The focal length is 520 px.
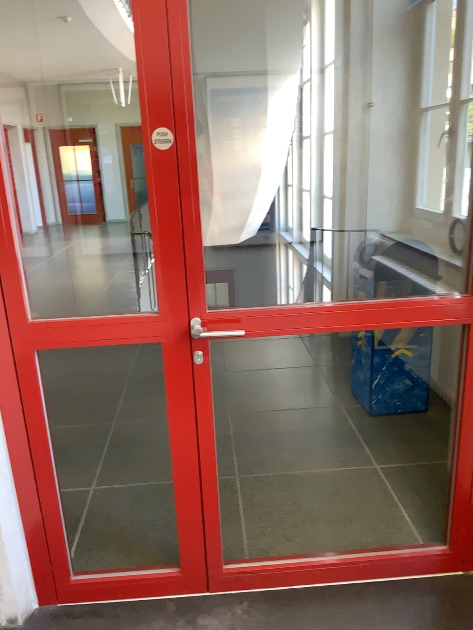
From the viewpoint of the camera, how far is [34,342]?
65.0 inches

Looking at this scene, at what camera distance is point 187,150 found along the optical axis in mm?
1517

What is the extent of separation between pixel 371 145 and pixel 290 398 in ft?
7.94

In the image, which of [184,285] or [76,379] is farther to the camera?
[76,379]

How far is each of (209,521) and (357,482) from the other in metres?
0.99

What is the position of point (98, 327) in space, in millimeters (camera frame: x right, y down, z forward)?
(-434, 61, 1661)

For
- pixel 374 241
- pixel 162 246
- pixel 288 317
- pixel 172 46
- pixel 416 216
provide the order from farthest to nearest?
pixel 416 216 → pixel 374 241 → pixel 288 317 → pixel 162 246 → pixel 172 46

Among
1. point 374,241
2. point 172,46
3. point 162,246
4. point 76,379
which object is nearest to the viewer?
point 172,46

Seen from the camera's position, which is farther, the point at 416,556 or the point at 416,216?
the point at 416,216

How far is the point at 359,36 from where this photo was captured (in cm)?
434

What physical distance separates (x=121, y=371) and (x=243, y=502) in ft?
6.23

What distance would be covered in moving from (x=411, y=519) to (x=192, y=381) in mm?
1294

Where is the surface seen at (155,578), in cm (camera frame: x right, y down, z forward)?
(-30, 100, 194)

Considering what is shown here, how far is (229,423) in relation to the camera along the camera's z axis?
10.6ft

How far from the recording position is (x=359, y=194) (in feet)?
15.3

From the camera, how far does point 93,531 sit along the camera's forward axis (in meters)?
2.30

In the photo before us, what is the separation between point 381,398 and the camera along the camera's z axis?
10.5ft

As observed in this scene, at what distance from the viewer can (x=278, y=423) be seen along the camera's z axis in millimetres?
3195

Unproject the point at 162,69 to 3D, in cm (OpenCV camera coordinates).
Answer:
(-20, -66, 144)

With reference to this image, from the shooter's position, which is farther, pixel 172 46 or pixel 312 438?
pixel 312 438

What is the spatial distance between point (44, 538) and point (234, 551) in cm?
76

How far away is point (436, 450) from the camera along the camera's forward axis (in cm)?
281

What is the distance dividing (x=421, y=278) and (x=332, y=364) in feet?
4.22
